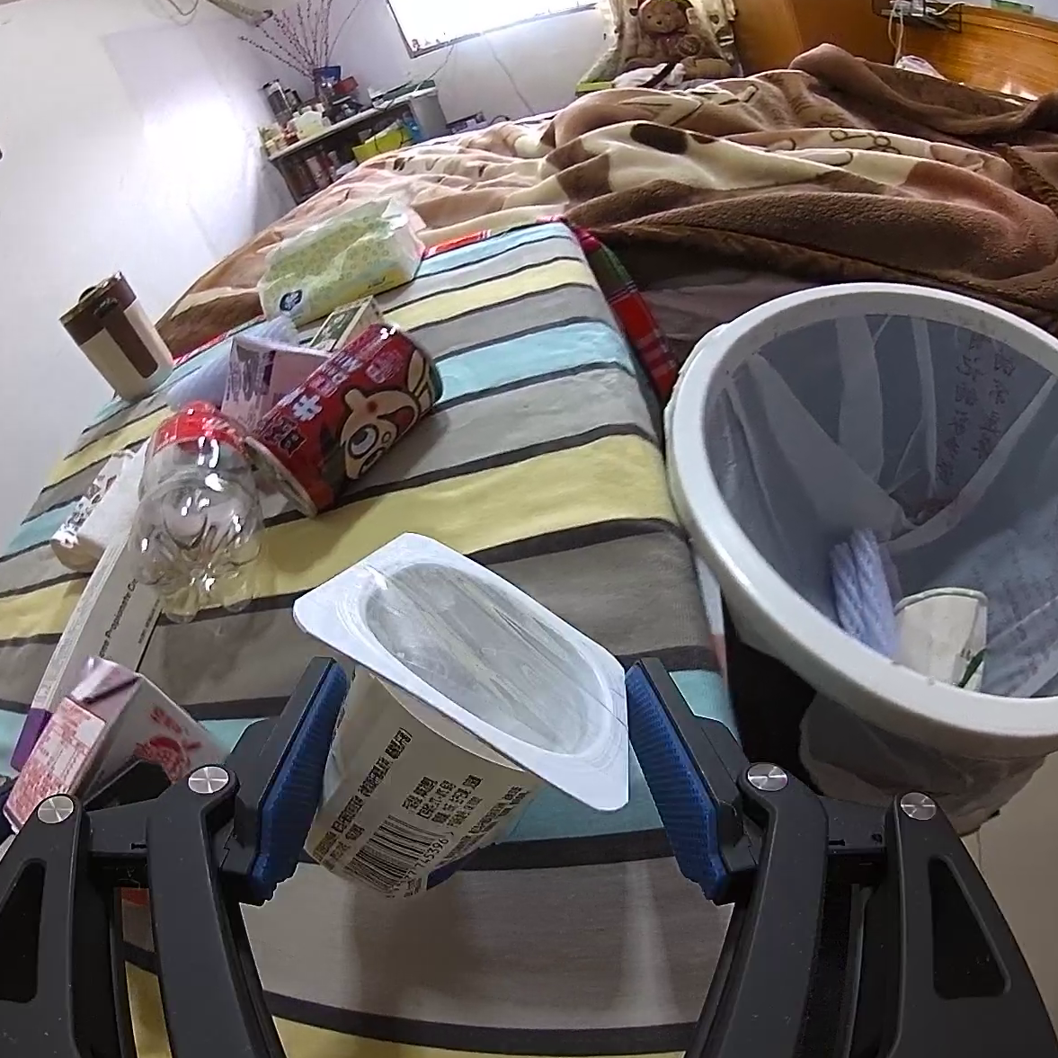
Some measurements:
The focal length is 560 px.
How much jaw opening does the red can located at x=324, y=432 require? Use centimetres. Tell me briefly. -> Edge to edge, the red can located at x=324, y=432 spans 4.7cm.
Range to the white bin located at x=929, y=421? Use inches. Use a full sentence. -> In this image, the depth of the white bin located at x=929, y=421 is roughly 9.2in.
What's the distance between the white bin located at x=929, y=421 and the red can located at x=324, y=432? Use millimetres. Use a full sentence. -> The segment joining the white bin located at x=929, y=421 and the red can located at x=324, y=432 has a length of 322mm.
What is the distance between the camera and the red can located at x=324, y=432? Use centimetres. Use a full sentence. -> The red can located at x=324, y=432 lies at roughly 21.6cm from the camera.
